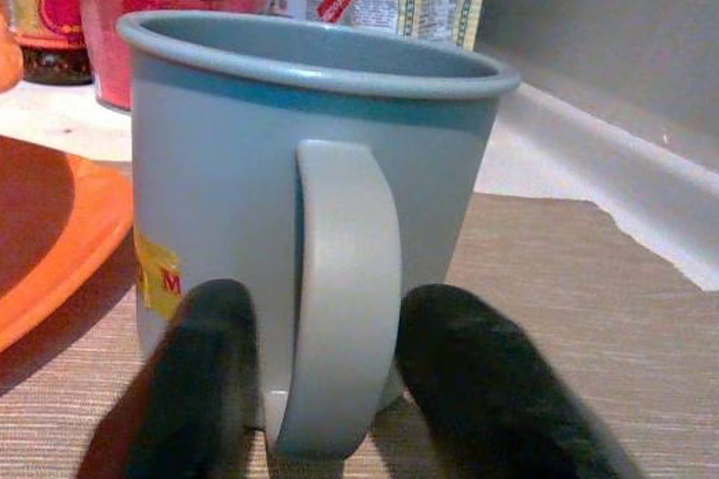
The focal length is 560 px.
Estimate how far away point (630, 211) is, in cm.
27.0
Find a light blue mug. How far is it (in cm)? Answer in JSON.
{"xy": [307, 154], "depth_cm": 9.5}
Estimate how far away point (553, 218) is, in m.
0.255
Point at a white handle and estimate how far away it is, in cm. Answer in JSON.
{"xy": [350, 291], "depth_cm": 7.8}
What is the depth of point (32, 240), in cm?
16.1
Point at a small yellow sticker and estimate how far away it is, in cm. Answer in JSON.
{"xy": [157, 263], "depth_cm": 12.8}
